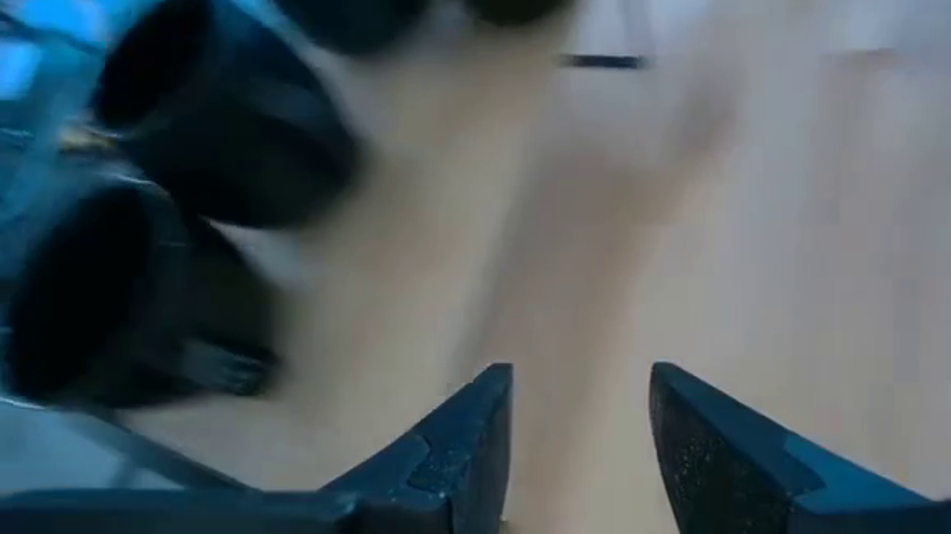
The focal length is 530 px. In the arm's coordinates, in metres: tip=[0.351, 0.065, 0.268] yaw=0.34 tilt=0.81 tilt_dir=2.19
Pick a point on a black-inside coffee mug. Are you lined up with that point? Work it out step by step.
Black-inside coffee mug: at (214, 109)
Where the gripper would land if lowered straight down: (663, 484)
Offset right in the picture ≈ -0.165 m
Offset up in the picture ≈ 0.141 m
Picture right, in the arm's axes = (cos(yaw), sin(yaw)) = (cos(0.34), sin(0.34)) = (0.943, 0.333)
Picture up, in the arm's axes = (-sin(yaw), cos(yaw)) = (-0.333, 0.943)
Move = offset right · picture right + offset up · picture up = -0.165 · (0.943, 0.333) + 0.141 · (-0.333, 0.943) = (-0.203, 0.078) m
Target = tip + move = (0.351, 0.065) + (-0.203, 0.078) = (0.148, 0.143) m
Length of the move = √((-0.203)² + 0.078²) = 0.217 m
Lined up (within 0.02 m)? 0.217 ≥ 0.02, so no
